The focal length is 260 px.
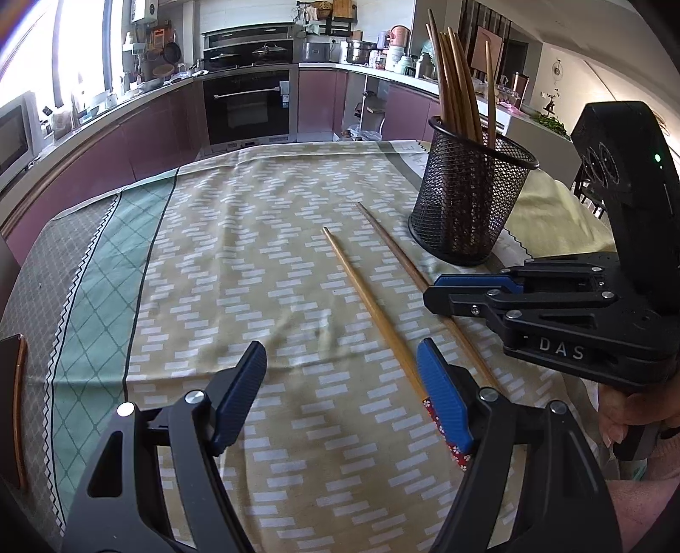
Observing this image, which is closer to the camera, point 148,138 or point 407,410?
point 407,410

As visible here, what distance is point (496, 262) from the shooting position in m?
0.208

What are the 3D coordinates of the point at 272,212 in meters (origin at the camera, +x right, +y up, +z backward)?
(-0.062, 0.056, -0.227)

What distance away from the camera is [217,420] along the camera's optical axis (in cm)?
6.5

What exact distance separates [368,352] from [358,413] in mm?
37

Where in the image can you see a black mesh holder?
(467, 199)

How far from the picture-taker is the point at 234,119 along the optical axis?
6.345 ft

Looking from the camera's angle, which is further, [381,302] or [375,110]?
[375,110]

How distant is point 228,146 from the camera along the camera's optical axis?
2.090 metres

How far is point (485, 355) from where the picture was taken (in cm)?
14.6

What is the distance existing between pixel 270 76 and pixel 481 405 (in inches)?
98.52

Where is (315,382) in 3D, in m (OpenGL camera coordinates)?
(-0.014, -0.057, -0.131)

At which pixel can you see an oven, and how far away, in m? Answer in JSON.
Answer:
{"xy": [246, 106], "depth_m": 1.875}

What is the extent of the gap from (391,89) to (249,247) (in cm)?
140.9

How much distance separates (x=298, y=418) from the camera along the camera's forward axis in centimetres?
11.6

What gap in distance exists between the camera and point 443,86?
0.545 feet

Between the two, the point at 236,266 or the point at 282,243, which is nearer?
the point at 236,266

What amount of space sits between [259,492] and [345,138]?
6.210 feet

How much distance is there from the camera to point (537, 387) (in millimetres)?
128
